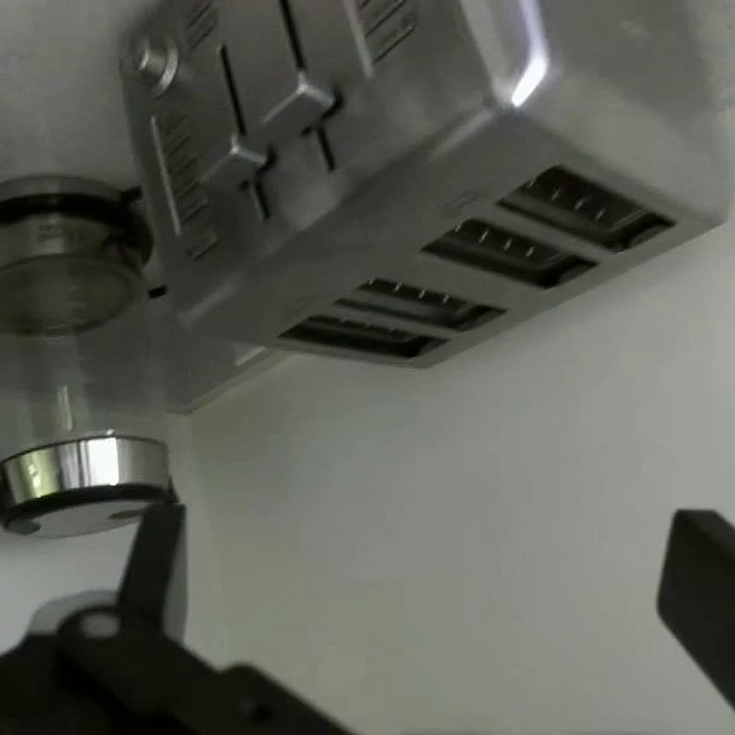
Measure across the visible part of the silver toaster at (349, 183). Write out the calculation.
Physical span: about 37.1 cm
Endpoints: (144, 183), (729, 183)
Apparent span = 729 - 144 = 585 px
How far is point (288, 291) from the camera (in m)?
0.527
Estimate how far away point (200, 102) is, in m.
0.512
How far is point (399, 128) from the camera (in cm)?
42.1
